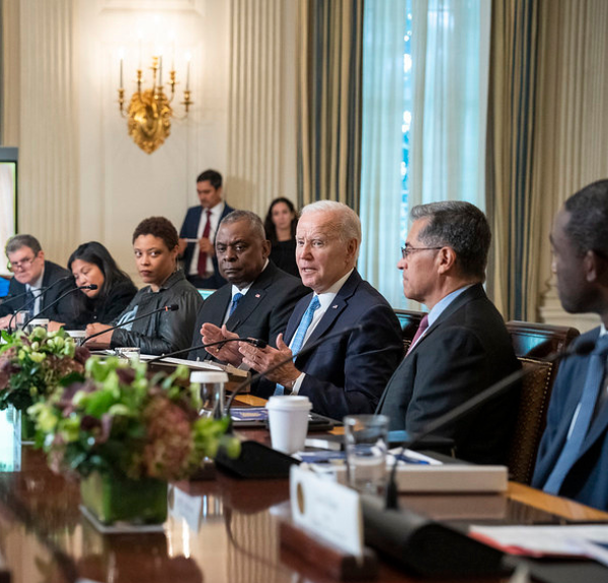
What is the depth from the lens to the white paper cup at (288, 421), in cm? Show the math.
Edge pixels: (288, 395), (288, 454)
True size across the line of sight ≈ 12.4 cm
Size in the image = 454 - 395 = 59 px
Focal length ≈ 970 px
Distance from the camera = focal length * true size / size in the image = 970 * 12.4 / 59 = 203.9 cm
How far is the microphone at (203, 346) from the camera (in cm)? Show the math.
Edge pixels: (152, 359), (266, 343)
True size across the line of sight ≈ 33.6 cm
Size in the image = sqrt((266 - 152)^2 + (359 - 343)^2) = 115 px
Distance from the camera = focal length * true size / size in the image = 970 * 33.6 / 115 = 283.4 cm
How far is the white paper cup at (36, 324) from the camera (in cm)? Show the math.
Edge pixels: (27, 325), (48, 323)
True size across the line of sight ≈ 10.2 cm
Size in the image = sqrt((48 - 27)^2 + (325 - 323)^2) = 21 px
Distance from the camera = focal length * true size / size in the image = 970 * 10.2 / 21 = 471.1 cm
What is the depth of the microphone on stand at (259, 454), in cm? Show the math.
Edge pixels: (359, 324), (220, 471)
True size across the line of sight ≈ 39.1 cm
Size in the image = sqrt((359 - 220)^2 + (471 - 324)^2) = 202 px
Distance from the camera = focal length * true size / size in the image = 970 * 39.1 / 202 = 187.8 cm
